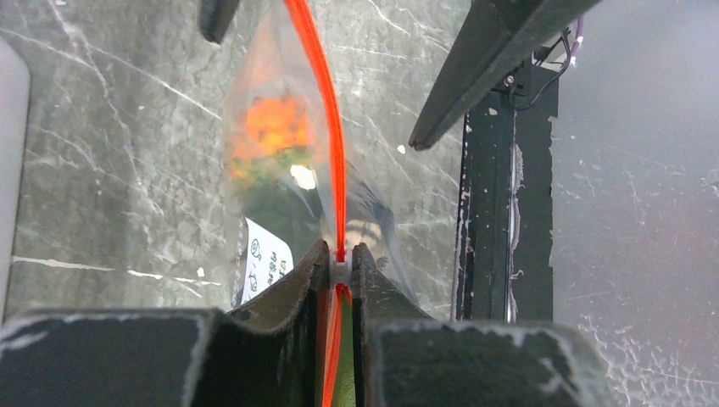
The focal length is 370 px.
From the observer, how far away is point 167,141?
1.198 ft

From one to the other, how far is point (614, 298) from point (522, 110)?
0.25 meters

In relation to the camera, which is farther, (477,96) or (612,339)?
(612,339)

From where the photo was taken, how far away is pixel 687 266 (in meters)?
0.45

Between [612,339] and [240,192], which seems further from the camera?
[612,339]

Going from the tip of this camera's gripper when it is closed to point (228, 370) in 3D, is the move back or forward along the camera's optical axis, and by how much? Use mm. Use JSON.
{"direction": "back", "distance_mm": 115}

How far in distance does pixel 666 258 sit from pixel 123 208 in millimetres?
615

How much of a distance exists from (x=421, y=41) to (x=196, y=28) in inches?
10.22

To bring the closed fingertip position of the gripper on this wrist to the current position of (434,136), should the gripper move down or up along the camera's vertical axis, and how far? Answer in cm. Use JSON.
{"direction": "up", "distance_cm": 4.3}

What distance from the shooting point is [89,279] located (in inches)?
12.86

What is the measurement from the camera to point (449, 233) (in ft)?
1.32

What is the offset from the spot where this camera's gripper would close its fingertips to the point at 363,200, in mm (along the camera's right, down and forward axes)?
(11, -23, 242)

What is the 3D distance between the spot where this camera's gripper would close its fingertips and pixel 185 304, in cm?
25.5

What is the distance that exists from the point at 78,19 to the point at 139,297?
0.957ft

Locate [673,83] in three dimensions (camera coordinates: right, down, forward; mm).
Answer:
(445, -173, 511)

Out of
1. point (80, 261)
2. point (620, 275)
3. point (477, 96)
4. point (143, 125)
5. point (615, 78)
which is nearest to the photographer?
point (477, 96)

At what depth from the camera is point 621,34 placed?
1.679ft

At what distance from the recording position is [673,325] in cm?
43.0

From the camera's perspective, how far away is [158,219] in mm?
348

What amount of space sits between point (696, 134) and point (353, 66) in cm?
48.3

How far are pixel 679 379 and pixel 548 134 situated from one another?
31.9cm

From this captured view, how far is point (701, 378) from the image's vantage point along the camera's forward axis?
16.60 inches

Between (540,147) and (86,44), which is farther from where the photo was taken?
(540,147)

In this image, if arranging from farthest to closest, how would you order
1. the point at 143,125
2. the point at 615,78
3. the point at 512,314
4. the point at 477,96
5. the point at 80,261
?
the point at 615,78, the point at 512,314, the point at 143,125, the point at 80,261, the point at 477,96

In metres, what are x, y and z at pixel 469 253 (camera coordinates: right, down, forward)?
(0.122, 0.052, 0.402)

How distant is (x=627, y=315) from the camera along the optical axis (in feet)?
1.38

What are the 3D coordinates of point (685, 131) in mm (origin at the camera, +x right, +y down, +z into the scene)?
(449, -103, 497)
